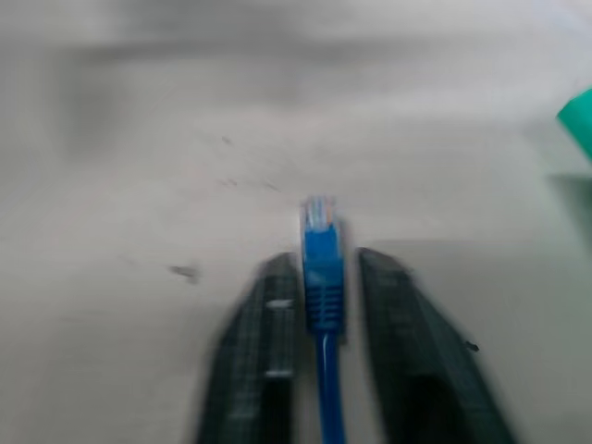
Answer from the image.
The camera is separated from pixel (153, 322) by 9.4 cm.
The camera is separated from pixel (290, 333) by 7.4 cm.
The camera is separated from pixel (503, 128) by 13.4 cm.
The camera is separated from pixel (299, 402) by 8.2 cm.
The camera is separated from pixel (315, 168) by 12.2 cm.
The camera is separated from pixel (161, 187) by 11.5 cm.
